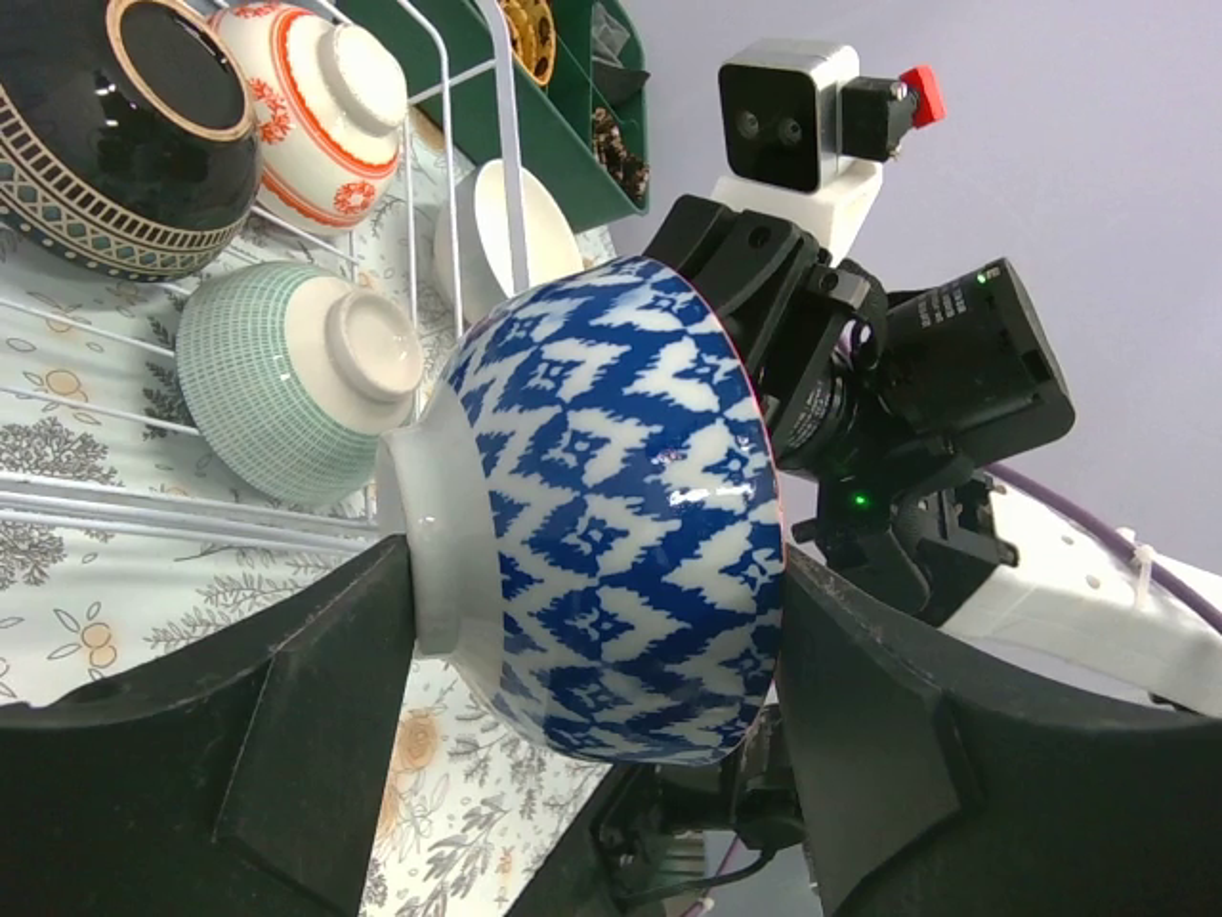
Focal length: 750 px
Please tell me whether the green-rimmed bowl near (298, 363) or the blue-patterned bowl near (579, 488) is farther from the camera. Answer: green-rimmed bowl
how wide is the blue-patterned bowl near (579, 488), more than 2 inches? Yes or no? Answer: Yes.
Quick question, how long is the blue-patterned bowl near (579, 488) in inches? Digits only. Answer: 3.7
